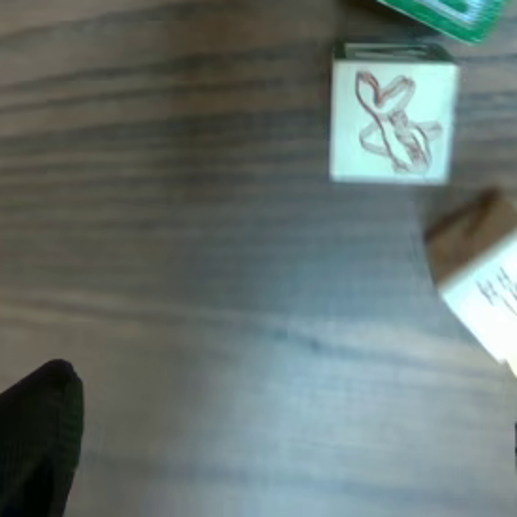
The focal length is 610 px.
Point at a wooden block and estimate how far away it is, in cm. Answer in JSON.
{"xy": [393, 78], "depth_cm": 14.5}
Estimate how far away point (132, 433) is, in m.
0.234
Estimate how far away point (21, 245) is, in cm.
20.7
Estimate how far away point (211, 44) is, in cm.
17.7
